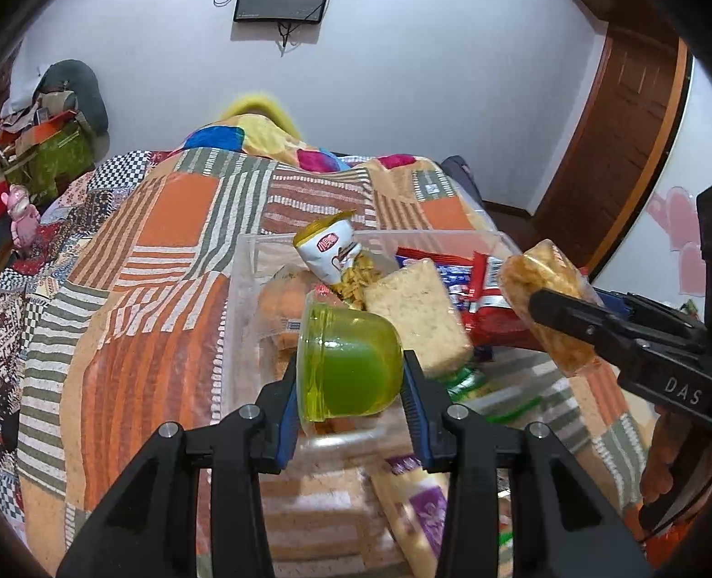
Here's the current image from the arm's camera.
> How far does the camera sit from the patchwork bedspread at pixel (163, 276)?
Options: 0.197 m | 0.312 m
0.312 m
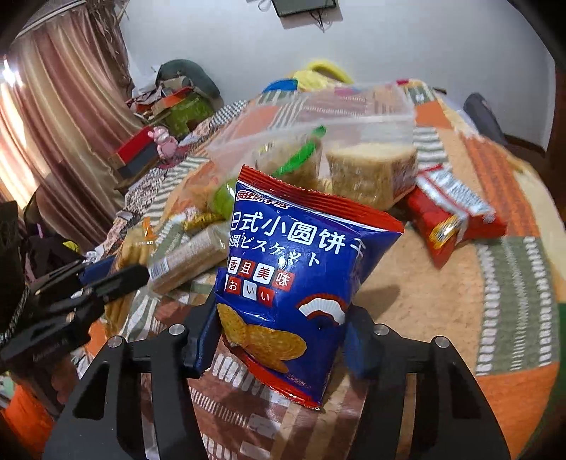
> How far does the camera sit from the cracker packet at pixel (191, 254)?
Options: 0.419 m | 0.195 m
0.195 m
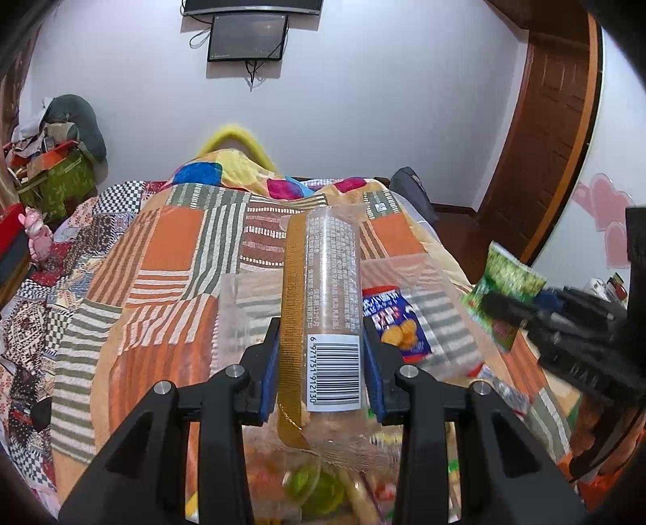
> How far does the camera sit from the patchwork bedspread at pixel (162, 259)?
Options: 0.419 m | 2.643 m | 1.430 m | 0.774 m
0.419 m
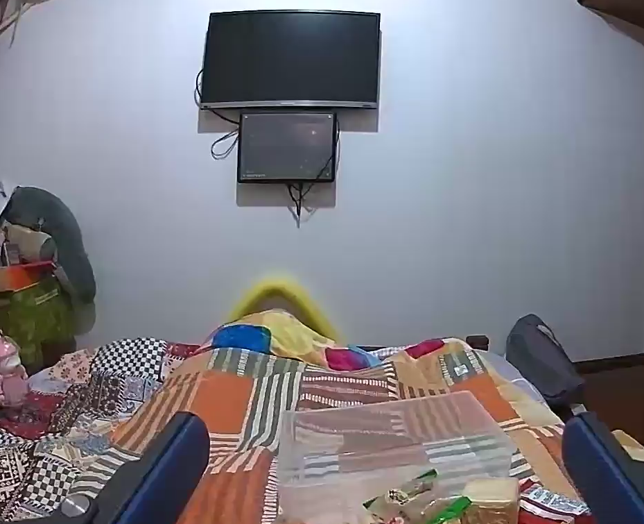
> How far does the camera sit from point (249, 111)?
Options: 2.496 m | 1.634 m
1.634 m
